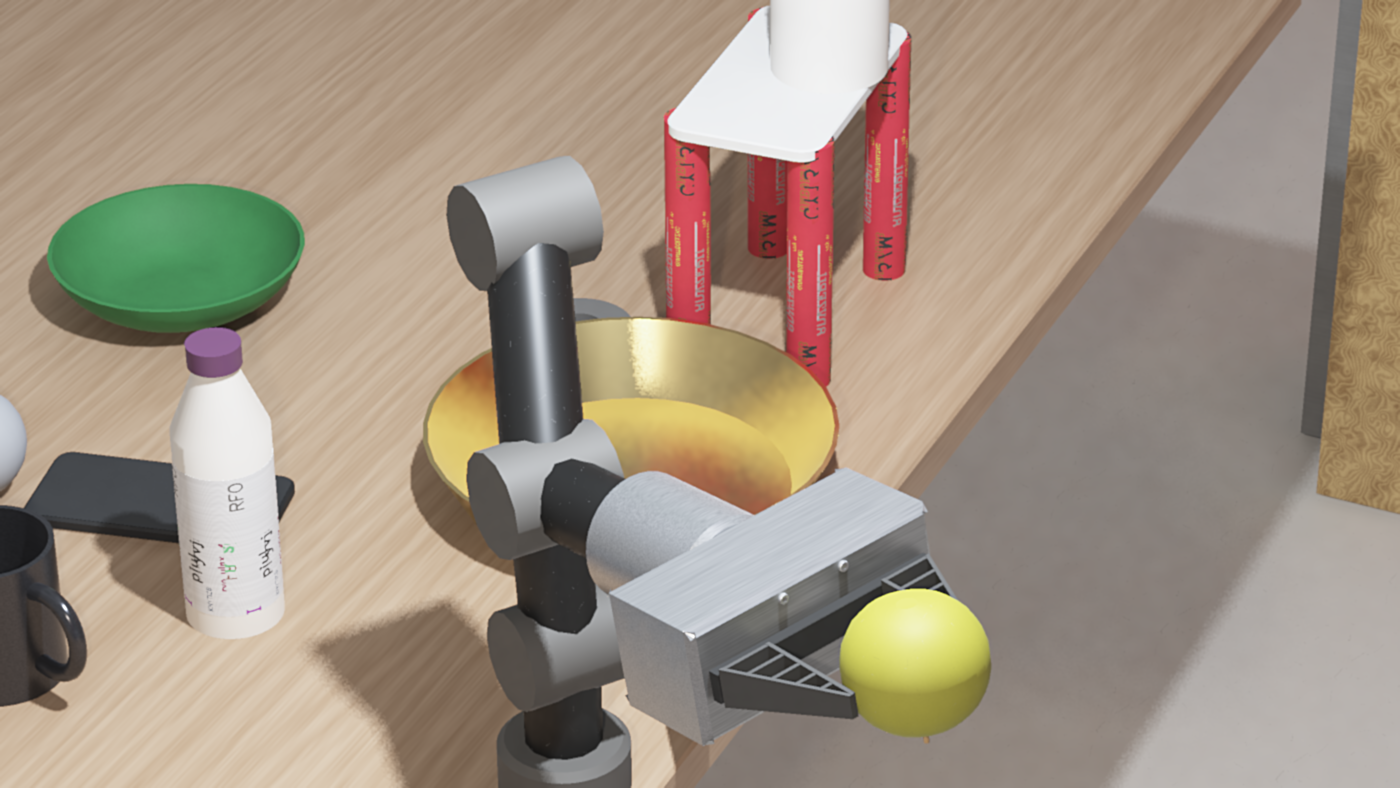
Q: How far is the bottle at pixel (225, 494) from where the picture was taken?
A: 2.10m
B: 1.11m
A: A
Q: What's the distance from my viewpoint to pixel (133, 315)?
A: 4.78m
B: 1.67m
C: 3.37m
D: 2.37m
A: D
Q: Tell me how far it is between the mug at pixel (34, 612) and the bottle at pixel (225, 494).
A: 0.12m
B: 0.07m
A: A
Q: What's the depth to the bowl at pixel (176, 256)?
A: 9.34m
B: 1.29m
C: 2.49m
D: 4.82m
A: C
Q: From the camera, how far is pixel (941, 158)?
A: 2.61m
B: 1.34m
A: A
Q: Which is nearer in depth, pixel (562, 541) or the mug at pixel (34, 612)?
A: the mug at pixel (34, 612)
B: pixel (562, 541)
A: B
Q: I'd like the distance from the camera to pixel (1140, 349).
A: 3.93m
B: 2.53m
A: A
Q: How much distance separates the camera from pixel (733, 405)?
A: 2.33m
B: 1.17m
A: A
